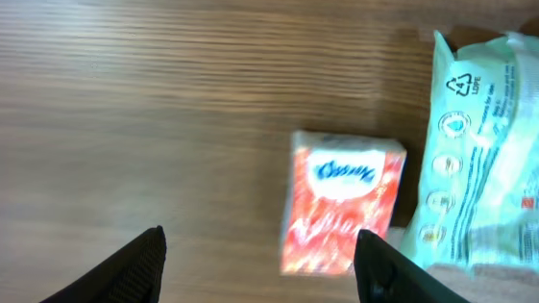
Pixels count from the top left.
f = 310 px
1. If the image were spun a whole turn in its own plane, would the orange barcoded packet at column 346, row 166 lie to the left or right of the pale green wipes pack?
left
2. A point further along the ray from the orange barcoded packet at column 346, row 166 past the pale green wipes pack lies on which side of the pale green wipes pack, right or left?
right
